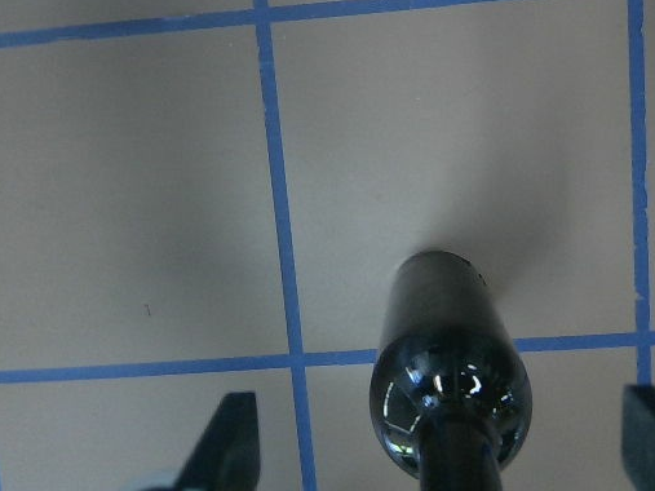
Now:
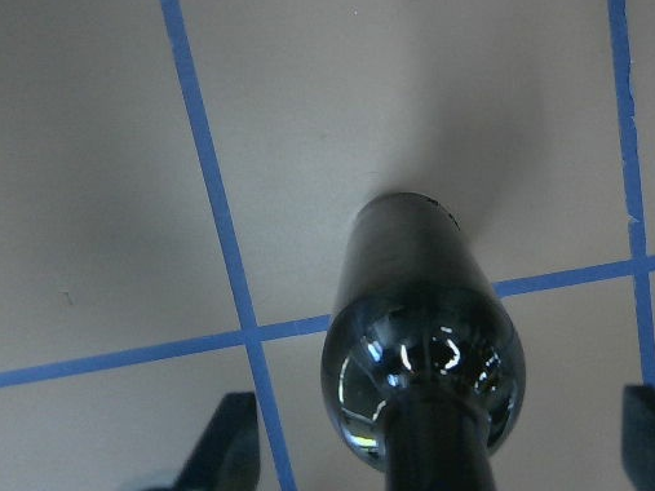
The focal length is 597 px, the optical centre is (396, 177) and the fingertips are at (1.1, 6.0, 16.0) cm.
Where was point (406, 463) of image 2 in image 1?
[436, 467]
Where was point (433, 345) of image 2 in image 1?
[461, 377]
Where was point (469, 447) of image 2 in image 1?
[484, 460]
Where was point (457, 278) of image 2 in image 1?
[485, 328]
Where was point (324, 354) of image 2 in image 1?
[374, 377]
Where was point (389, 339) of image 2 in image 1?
[427, 369]
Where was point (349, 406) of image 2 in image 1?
[391, 419]
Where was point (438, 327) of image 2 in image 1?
[466, 364]
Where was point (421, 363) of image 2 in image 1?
[451, 388]
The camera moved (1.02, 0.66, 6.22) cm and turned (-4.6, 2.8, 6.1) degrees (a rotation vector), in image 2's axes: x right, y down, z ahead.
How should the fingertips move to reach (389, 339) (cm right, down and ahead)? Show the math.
Same point in image 1: (427, 369)
Lens distortion: small
Without the rotation = (427, 369) rotated by (4.6, -2.8, -6.1) degrees = (415, 314)
Disparity in x = 415 - 389 = 26 px
Pixels from centre = 415 - 396 = 19 px
Depth = (focal length × move right - pixels from centre × move ahead) / disparity = (597 × 1.02 - 19 × 6.22) / 26 = (608.94 - 118.18) / 26 = 490.76 / 26 = 18.9 cm
Right of the camera = (x - centre x) × depth / focal length = (389 - 396) × 18.9 / 597 = -0.2 cm
Down from the camera = (y - centre y) × depth / focal length = (339 - 177) × 18.9 / 597 = 5.1 cm
From the fingertips = (right, down, depth) - fingertips = (-0.2, 5.1, 18.9) - (1.1, 6.0, 16.0) = (-1.3, -0.9, 2.9) cm
Between the fingers? no
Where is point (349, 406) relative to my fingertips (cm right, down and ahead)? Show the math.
Same point in image 1: (391, 419)
Lens distortion: small
Without the rotation = (391, 419) rotated by (4.6, -2.8, -6.1) degrees = (385, 366)
Disparity in y = 366 - 406 = -40 px
Pixels from centre = 366 - 177 = 189 px
Depth = (focal length × move down - pixels from centre × move ahead) / disparity = (597 × 0.66 - 189 × 6.22) / (-40) = (394.02 - 1175.58) / (-40) = -781.56 / (-40) = 19.5 cm
Right of the camera = (x - centre x) × depth / focal length = (349 - 396) × 19.5 / 597 = -1.5 cm
Down from the camera = (y - centre y) × depth / focal length = (406 - 177) × 19.5 / 597 = 7.5 cm
From the fingertips = (right, down, depth) - fingertips = (-1.5, 7.5, 19.5) - (1.1, 6.0, 16.0) = (-2.6, 1.5, 3.5) cm
Between the fingers? no
